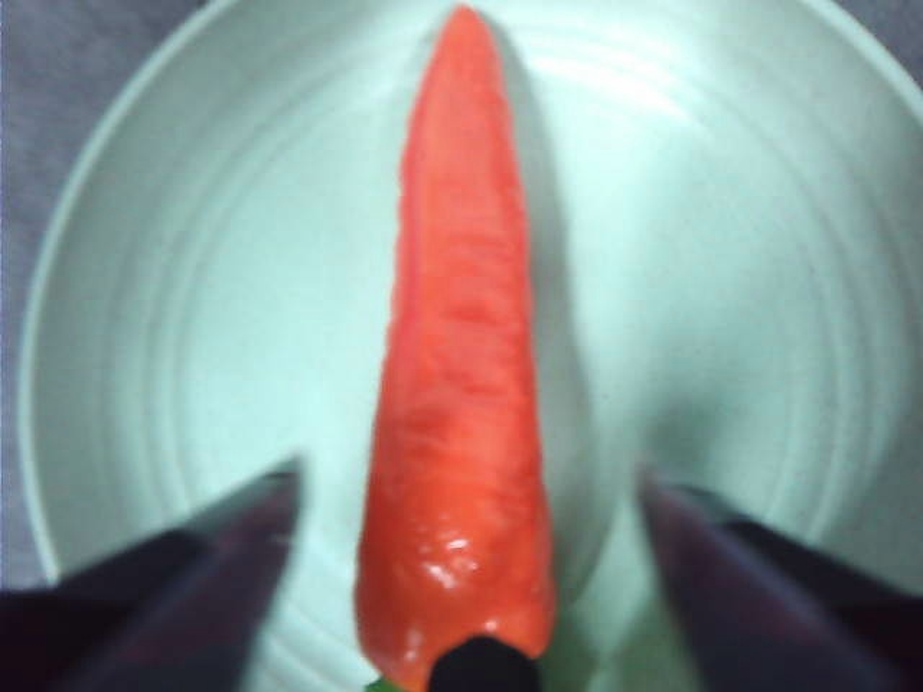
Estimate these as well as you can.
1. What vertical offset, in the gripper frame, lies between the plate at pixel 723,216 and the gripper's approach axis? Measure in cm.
4.7 up
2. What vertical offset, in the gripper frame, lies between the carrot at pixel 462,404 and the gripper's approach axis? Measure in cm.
1.9 up
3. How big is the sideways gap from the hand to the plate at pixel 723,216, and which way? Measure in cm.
5.6 to the right
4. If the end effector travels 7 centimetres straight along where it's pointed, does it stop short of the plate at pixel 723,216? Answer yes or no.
no
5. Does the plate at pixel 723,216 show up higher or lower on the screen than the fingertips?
higher
